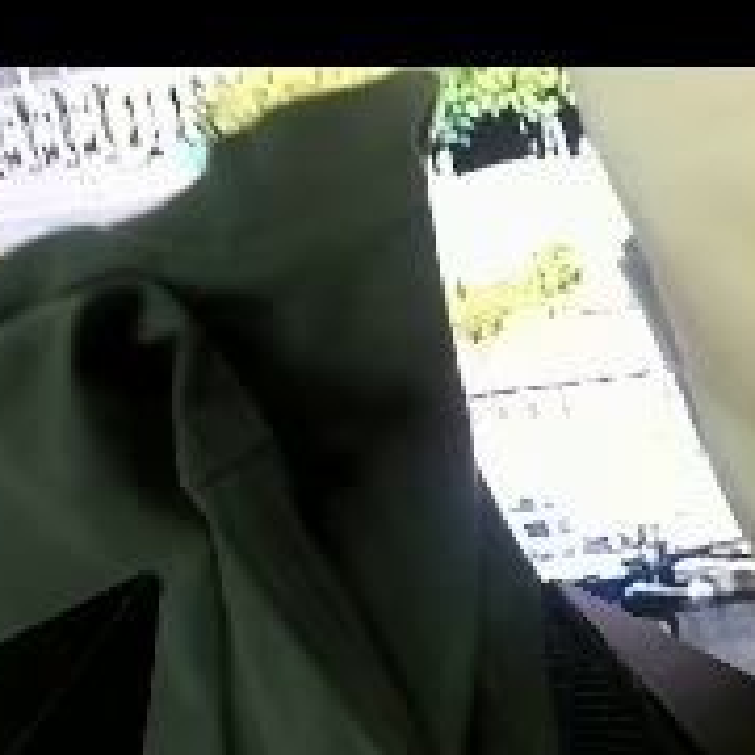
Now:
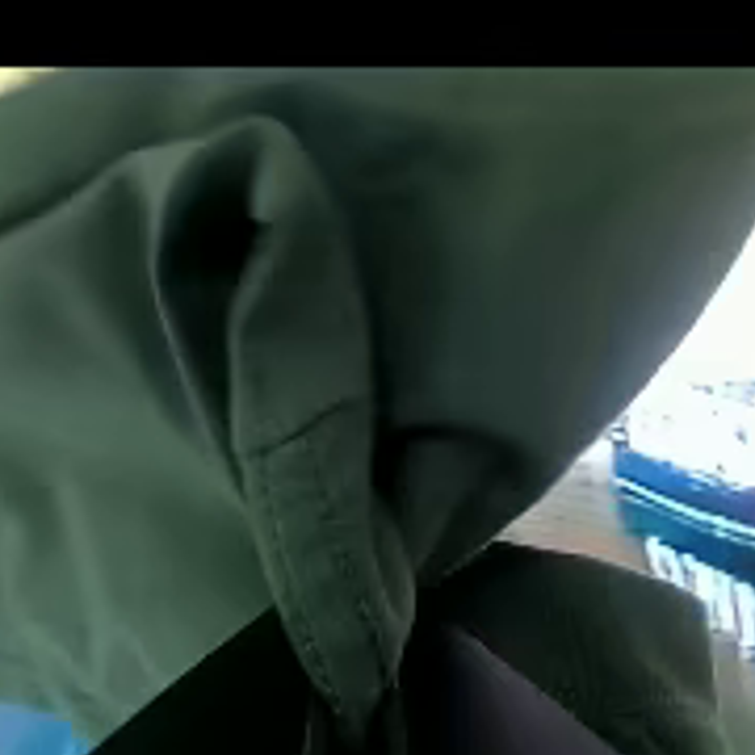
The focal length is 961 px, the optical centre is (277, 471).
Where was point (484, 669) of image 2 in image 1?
on the gripper
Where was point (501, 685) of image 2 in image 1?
on the gripper
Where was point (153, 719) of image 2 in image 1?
on the gripper
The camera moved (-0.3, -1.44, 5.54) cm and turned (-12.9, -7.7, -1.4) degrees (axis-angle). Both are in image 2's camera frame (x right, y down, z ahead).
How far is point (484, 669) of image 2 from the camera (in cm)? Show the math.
Match in image 1: it moves with the camera, so can't triangulate
Depth by eye ≈ 13.0 cm
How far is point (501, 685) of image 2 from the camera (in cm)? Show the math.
Match in image 1: it moves with the camera, so can't triangulate
Depth by eye ≈ 12.4 cm
